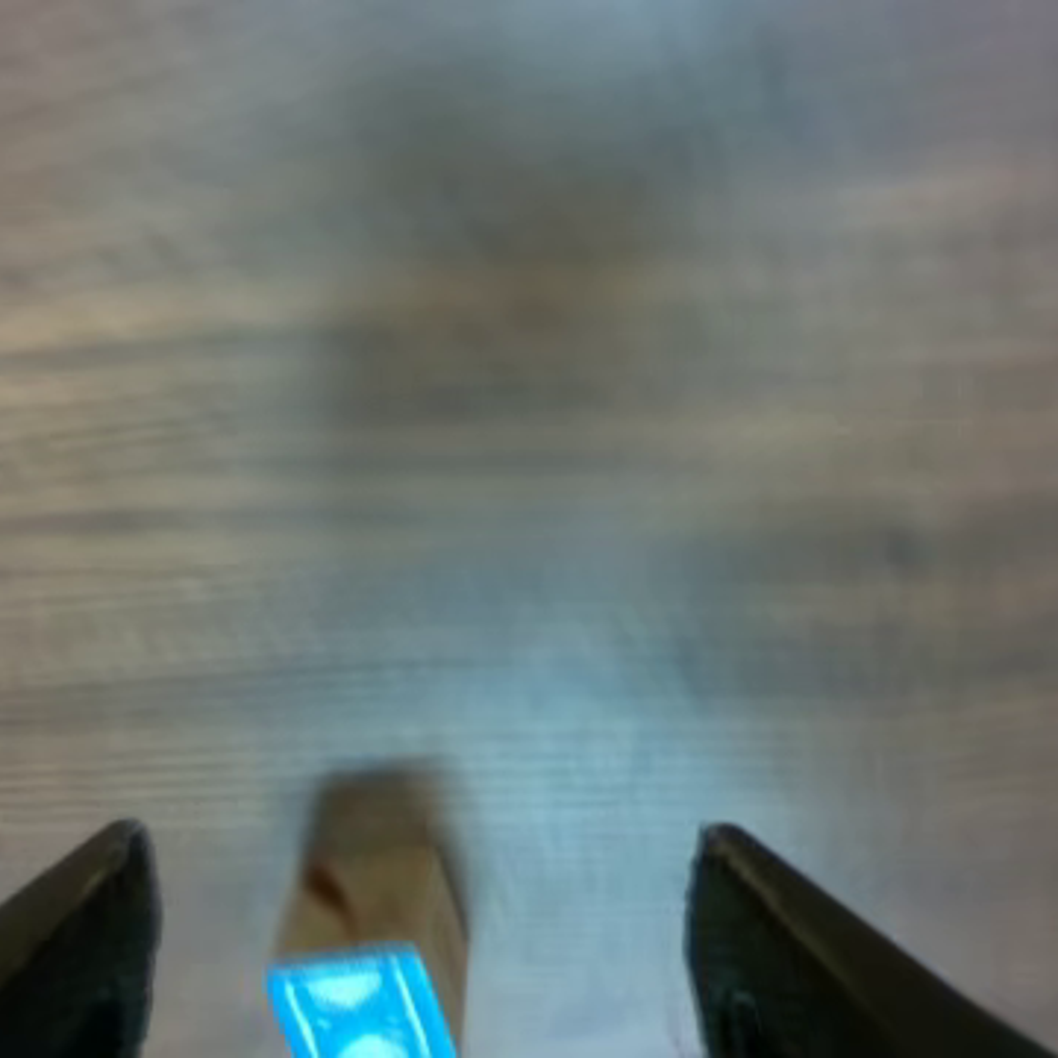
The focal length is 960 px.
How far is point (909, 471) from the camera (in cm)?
15.7
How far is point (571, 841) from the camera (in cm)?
18.9
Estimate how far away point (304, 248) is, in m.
0.154
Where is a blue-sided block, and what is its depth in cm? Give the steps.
Position in the image: (357, 1003)
Opposite edges: (271, 1002), (436, 1002)
Size in pixels = 436 - 271 = 165 px
True size ~ 2.9 cm
Depth = focal length * true size / size in pixels = 960 * 2.9 / 165 = 16.9 cm
